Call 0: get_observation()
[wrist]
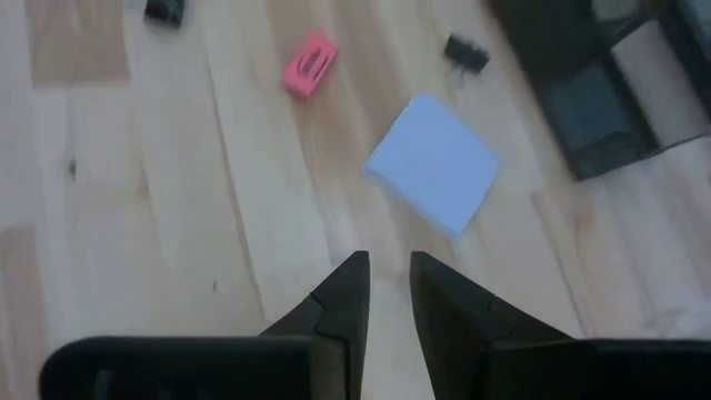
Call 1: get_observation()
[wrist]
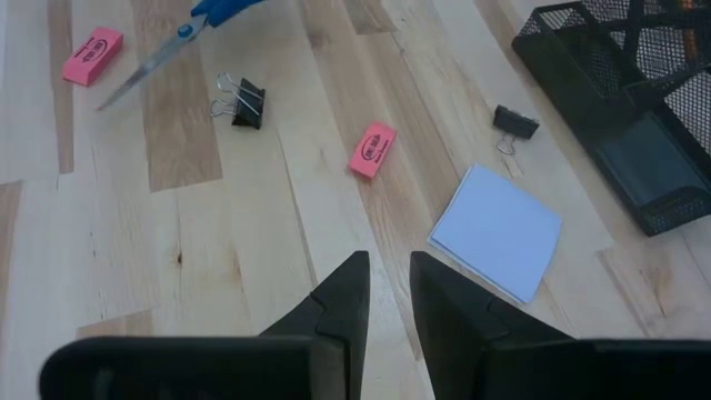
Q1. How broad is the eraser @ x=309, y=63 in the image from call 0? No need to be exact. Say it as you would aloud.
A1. Two centimetres.

